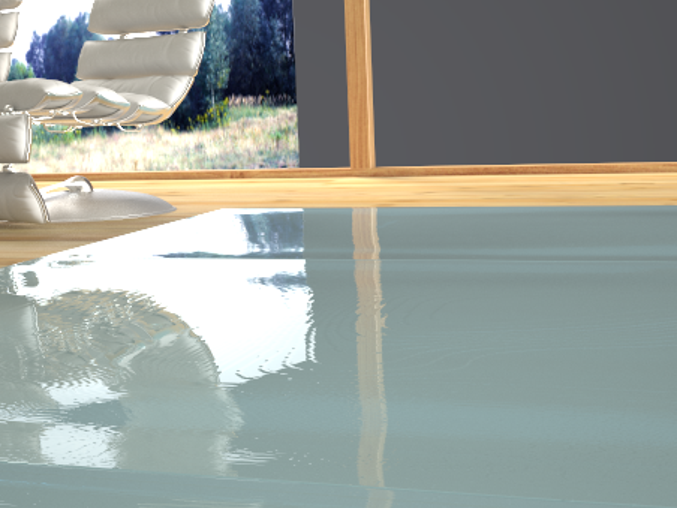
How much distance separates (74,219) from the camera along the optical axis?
142 inches

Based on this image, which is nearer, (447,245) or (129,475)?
(129,475)

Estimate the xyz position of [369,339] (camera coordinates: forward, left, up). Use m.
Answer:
(1.80, -0.04, -0.11)

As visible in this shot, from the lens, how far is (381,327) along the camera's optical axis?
188 cm

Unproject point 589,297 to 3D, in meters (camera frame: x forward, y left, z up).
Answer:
(2.09, -0.38, -0.06)

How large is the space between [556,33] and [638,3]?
30 cm

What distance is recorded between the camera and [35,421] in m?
1.39

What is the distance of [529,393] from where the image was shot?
57.8 inches

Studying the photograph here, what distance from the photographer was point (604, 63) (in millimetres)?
4755

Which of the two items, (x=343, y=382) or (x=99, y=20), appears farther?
(x=99, y=20)

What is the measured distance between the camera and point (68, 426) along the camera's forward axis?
4.49 ft

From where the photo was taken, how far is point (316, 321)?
194 centimetres

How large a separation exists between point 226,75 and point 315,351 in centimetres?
355

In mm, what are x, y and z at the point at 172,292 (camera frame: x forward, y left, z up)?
(2255, 281, -66)

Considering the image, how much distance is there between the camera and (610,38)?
4.74 m

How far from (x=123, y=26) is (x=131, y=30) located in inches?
1.2

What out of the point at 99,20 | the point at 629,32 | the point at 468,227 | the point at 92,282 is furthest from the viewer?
the point at 629,32

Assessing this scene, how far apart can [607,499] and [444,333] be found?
28.9 inches

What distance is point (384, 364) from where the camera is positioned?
5.36 feet

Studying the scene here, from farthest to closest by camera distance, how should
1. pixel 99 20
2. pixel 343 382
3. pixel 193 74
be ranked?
pixel 99 20
pixel 193 74
pixel 343 382

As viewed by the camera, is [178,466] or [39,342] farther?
[39,342]

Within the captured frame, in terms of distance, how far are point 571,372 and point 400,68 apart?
11.5 feet

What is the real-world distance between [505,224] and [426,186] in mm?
1269
